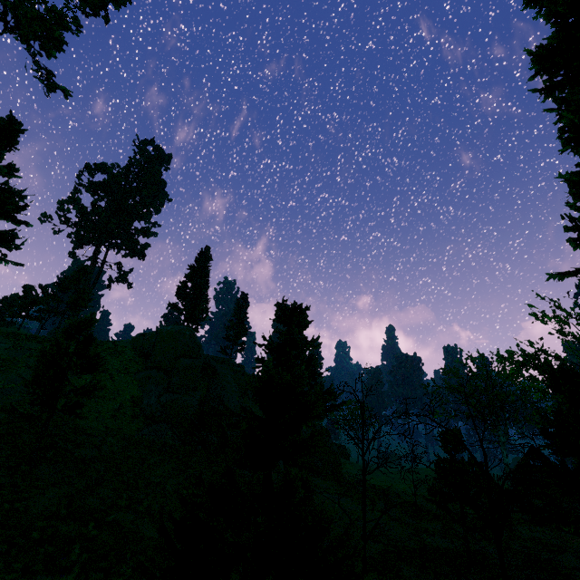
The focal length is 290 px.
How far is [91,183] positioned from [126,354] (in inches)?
1322

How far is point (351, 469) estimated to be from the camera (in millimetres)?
40969

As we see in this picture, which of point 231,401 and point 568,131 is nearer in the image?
point 568,131

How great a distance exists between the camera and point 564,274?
882cm

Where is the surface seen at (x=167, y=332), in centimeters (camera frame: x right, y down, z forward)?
(-1236, 424, 2919)

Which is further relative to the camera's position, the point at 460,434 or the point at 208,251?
the point at 208,251

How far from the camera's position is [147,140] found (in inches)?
2267

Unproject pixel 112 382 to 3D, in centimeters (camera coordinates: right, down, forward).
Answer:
(-1489, 781, 2438)

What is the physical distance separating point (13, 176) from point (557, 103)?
106 ft

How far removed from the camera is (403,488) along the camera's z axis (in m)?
32.8

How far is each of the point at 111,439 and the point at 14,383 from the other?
34.2ft

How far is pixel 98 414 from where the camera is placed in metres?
21.7

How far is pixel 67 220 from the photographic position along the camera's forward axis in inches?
1654

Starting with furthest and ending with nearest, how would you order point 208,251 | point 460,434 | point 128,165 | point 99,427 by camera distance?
point 128,165 > point 208,251 > point 99,427 > point 460,434

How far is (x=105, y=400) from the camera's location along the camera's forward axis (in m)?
22.9

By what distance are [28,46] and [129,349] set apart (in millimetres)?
25434

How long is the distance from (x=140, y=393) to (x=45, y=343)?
429 inches

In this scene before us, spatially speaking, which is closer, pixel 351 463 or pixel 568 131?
pixel 568 131

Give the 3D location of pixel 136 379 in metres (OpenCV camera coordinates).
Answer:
(-13.57, 7.89, 25.62)

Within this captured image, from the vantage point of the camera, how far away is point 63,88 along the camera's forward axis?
23125 mm

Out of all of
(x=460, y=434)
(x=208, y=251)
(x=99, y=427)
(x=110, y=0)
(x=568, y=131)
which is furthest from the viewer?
(x=208, y=251)

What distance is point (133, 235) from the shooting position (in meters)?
47.8

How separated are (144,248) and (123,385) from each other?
31.6 m
